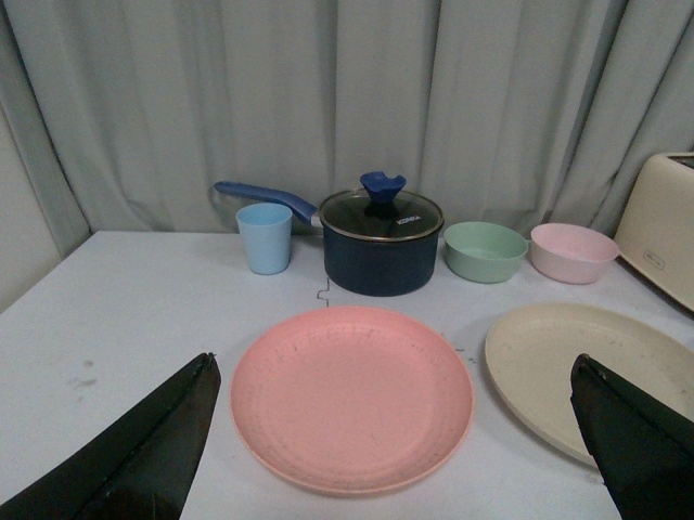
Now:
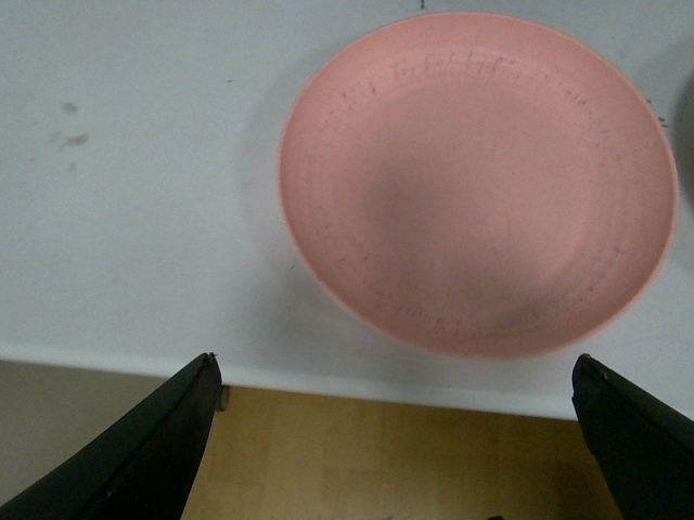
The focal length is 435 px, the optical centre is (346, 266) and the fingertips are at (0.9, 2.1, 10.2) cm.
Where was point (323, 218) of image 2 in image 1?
[258, 421]
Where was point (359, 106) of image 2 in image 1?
[286, 357]
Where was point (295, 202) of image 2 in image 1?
[240, 412]
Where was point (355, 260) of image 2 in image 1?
[278, 447]
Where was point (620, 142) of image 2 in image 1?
[444, 369]
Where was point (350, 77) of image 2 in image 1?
[280, 341]
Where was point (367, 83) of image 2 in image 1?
[291, 344]
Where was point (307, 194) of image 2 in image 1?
[248, 407]
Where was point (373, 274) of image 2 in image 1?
[290, 455]
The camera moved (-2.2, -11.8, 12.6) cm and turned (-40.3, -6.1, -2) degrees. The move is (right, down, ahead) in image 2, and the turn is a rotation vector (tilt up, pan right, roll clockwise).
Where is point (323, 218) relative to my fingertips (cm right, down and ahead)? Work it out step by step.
In image 1: (258, 421)
Lens distortion: small
Corrected for the turn = (258, 421) rotated by (40.3, 6.1, 2) degrees = (307, 99)
Disparity in y = 99 − 218 = -119 px
Pixels from centre = 99 − 266 = -167 px
Depth = (focal length × move down − pixels from centre × move ahead) ÷ disparity = (435 × (-11.8) − (-167) × 12.6) ÷ (-119) = (-5133 − (-2104.2)) ÷ (-119) = -3028.8 ÷ (-119) = 25.5 cm
Right of the camera = (x − centre x) × depth ÷ focal length = (323 − 346) × 25.5 ÷ 435 = -1.3 cm
Down from the camera = (y − centre y) × depth ÷ focal length = (218 − 266) × 25.5 ÷ 435 = -2.8 cm
Offset = (right, down, depth) − fingertips = (-1.3, -2.8, 25.5) − (0.9, 2.1, 10.2) = (-2.2, -4.9, 15.3) cm
Is that point where the fingertips would close? no
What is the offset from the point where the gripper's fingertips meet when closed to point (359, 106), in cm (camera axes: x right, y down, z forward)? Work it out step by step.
In image 1: (286, 357)
Lens distortion: small
Corrected for the turn = (286, 357) rotated by (40.3, 6.1, 2) degrees = (333, 29)
Disparity in y = 29 − 106 = -77 px
Pixels from centre = 29 − 266 = -237 px
Depth = (focal length × move down − pixels from centre × move ahead) ÷ disparity = (435 × (-11.8) − (-237) × 12.6) ÷ (-77) = (-5133 − (-2986.2)) ÷ (-77) = -2146.8 ÷ (-77) = 27.9 cm
Right of the camera = (x − centre x) × depth ÷ focal length = (359 − 346) × 27.9 ÷ 435 = 0.8 cm
Down from the camera = (y − centre y) × depth ÷ focal length = (106 − 266) × 27.9 ÷ 435 = -10.3 cm
Offset = (right, down, depth) − fingertips = (0.8, -10.3, 27.9) − (0.9, 2.1, 10.2) = (-0.1, -12.4, 17.7) cm
Is that point where the fingertips would close? no
